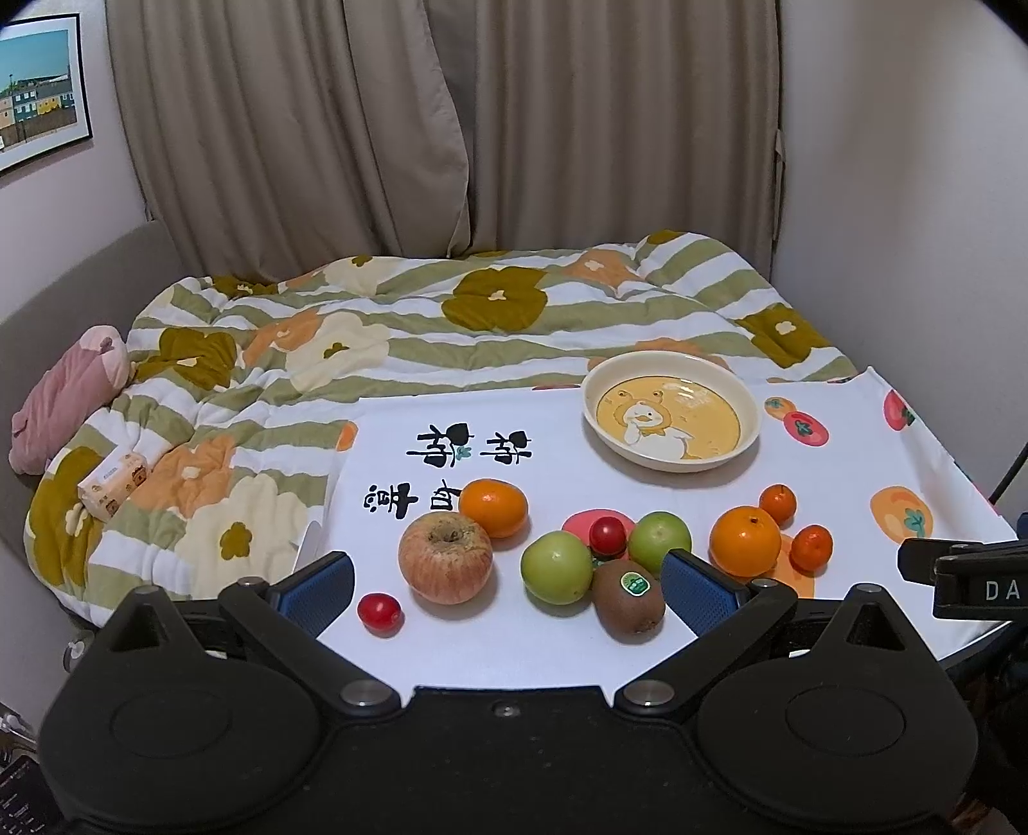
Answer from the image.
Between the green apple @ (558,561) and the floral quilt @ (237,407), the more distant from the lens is the floral quilt.
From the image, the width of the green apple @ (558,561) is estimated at 0.055 metres.
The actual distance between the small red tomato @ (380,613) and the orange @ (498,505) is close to 0.130 metres.
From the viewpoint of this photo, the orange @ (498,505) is 0.393 metres away.
